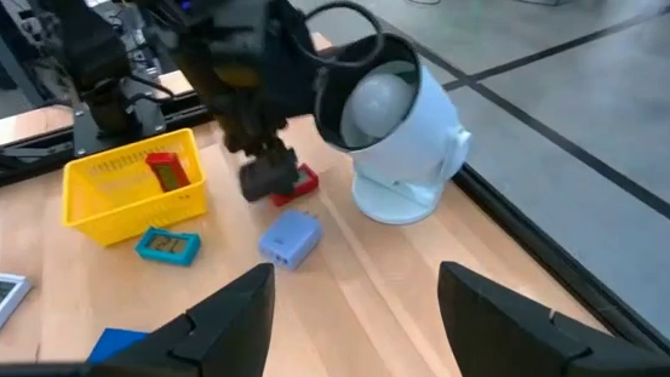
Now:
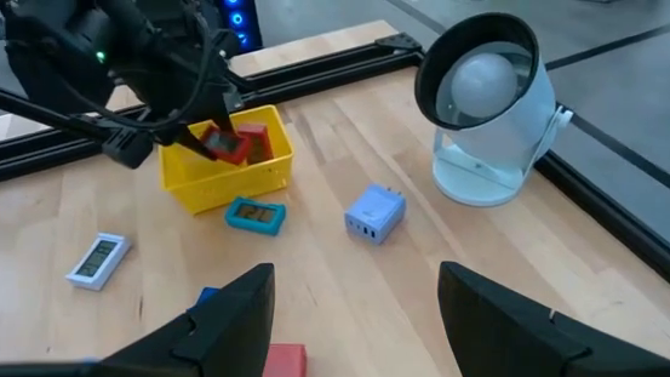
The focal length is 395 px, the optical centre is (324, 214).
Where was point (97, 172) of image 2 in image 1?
[3, 206]
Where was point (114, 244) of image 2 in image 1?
[13, 285]
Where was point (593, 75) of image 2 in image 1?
[543, 76]
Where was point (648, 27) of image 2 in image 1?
[595, 28]
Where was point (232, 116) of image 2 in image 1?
[144, 143]
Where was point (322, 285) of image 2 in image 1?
hidden
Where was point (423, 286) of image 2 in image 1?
[334, 313]
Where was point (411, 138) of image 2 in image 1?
[334, 156]
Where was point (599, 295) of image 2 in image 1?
hidden
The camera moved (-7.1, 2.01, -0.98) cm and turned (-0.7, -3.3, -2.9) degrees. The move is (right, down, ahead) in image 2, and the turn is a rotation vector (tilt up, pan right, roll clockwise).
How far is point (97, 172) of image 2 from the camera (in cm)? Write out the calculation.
In image 1: (3, 206)
Lens distortion: small
Corrected for the turn = (3, 206) rotated by (0.7, 3.3, 2.9) degrees = (40, 187)
Parallax in x = 40 - 97 = -57 px
Pixels from centre = 40 - 324 = -284 px
Depth = (focal length * move right - pixels from centre * move ahead) / parallax = (395 * (-7.1) - (-284) * (-0.98)) / (-57) = (-2804.5 - 278.32) / (-57) = -3082.82 / (-57) = 54.1 cm
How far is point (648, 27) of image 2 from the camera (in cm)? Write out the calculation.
In image 1: (595, 28)
Lens distortion: small
Corrected for the turn = (595, 28) rotated by (0.7, 3.3, 2.9) degrees = (641, 29)
Parallax in x = 641 - 648 = -7 px, too small to triangulate
Depth by eye ≈ 243.3 cm
